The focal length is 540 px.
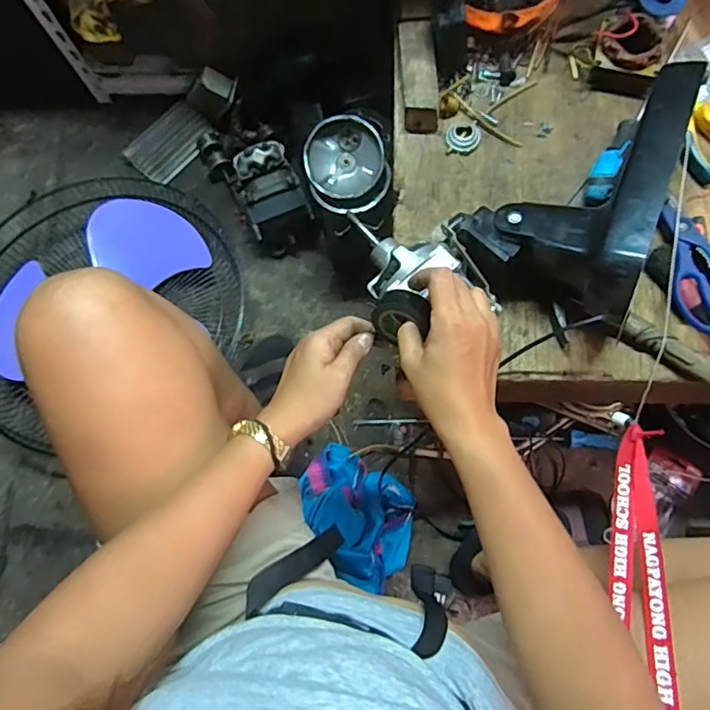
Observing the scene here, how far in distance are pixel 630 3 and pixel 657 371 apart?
470mm

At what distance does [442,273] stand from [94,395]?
28.1cm

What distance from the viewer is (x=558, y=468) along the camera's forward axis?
80.7cm

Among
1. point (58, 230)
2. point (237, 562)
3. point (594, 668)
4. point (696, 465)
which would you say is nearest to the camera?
point (594, 668)

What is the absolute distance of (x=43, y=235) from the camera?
0.96 m

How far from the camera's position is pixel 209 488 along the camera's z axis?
41.6 centimetres

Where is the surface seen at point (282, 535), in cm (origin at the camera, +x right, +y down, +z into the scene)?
(-6.6, 16.8, 50.9)

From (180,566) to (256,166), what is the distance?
25.65 inches

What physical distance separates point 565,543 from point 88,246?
2.815 feet

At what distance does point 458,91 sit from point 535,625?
56.5 cm

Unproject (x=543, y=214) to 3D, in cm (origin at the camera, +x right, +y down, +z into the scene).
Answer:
(17.7, -13.1, 49.5)

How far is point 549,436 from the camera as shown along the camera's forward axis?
824 millimetres

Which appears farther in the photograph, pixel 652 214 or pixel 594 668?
pixel 652 214

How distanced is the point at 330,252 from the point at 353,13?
1.225 ft

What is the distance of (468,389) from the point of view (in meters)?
0.41

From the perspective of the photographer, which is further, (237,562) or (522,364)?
(522,364)

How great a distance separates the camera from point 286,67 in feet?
2.87

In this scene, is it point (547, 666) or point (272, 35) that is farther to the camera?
point (272, 35)

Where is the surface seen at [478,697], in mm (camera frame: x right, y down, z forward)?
(93, 254, 395)

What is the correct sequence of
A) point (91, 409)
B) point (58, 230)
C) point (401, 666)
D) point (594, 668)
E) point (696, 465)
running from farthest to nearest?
point (58, 230) > point (696, 465) > point (91, 409) > point (401, 666) > point (594, 668)

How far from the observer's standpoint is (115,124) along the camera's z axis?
105.9 centimetres

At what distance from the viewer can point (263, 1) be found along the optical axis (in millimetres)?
840

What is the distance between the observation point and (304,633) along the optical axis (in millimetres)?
377
